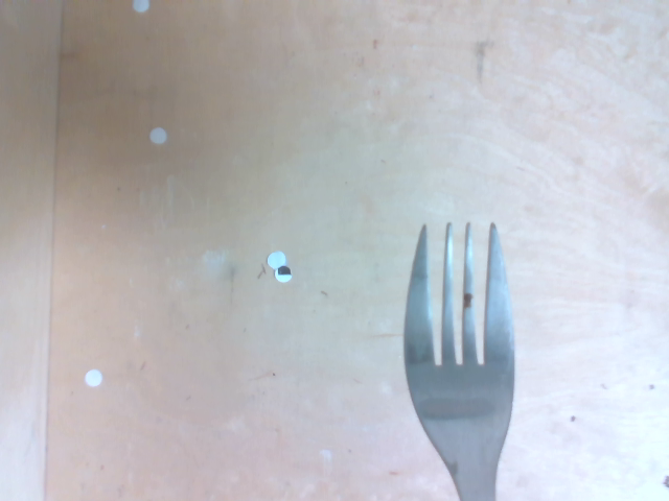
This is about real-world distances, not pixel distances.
Query: How far is point x=122, y=234 to point x=183, y=370?
Result: 2.7 in
Query: If I drew a straight line from point x=205, y=229 to point x=235, y=144, how long would it be?
Result: 1.6 in
Query: Determine whether point x=122, y=234 is located at a distance greater than 20 in from the camera. Yes or no?
Result: no
